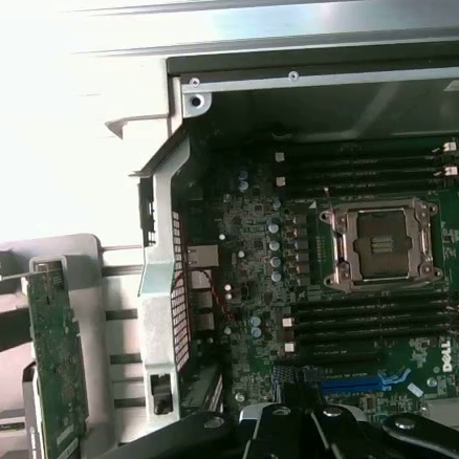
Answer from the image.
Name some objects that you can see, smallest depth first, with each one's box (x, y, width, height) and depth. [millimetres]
black RAM slot: [275, 351, 109, 15], 351 mm
black RAM slot: [294, 299, 153, 25], 352 mm
silver CPU socket: [320, 198, 123, 94], 353 mm
black RAM slot: [286, 168, 155, 19], 355 mm
black RAM slot: [287, 179, 159, 19], 356 mm

